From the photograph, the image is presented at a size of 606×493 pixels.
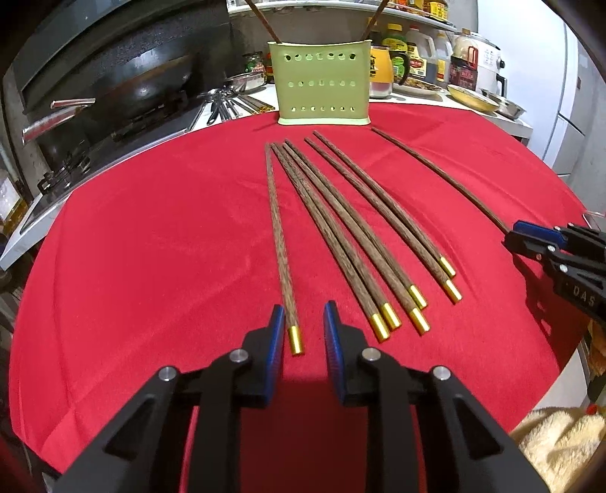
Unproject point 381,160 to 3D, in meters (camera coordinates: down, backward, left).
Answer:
(-0.104, -0.230, -0.087)

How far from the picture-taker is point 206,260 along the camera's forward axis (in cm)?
16.2

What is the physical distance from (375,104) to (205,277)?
428 mm

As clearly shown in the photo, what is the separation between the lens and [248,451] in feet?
0.277

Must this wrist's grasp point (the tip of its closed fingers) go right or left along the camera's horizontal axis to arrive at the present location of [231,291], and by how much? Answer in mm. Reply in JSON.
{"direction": "left", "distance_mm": 45}

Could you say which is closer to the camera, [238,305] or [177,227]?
[238,305]

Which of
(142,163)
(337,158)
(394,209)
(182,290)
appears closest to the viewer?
(182,290)

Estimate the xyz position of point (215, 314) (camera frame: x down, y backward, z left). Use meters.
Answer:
(0.036, -0.135, 0.054)

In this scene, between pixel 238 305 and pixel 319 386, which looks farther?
pixel 238 305

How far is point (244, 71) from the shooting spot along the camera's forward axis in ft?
1.849

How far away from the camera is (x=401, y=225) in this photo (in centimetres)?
16.2

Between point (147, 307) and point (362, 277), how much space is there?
5.95 inches

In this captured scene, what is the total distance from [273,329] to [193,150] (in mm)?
303

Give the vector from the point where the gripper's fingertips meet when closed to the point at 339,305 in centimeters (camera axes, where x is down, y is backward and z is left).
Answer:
(-0.6, -0.3, -2.2)

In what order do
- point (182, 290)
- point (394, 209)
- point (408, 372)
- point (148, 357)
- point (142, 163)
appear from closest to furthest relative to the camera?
point (408, 372)
point (148, 357)
point (182, 290)
point (394, 209)
point (142, 163)

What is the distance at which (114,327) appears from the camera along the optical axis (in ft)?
0.423

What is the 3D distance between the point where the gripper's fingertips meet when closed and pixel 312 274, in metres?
0.030

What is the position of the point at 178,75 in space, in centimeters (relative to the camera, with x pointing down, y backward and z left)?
(-42.1, -36.4, 28.9)

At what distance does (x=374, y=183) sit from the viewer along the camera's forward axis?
196 mm

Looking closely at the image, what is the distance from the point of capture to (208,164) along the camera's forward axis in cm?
25.4

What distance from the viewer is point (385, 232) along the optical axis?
0.165m

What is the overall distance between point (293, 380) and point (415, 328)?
0.073 meters

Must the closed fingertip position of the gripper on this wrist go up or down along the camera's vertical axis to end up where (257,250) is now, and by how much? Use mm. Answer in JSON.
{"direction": "up", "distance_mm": 38}

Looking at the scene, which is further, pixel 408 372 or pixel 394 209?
pixel 394 209

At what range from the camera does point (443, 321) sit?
0.118m

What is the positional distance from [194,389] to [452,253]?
0.577 ft

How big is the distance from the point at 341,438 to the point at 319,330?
2.41 inches
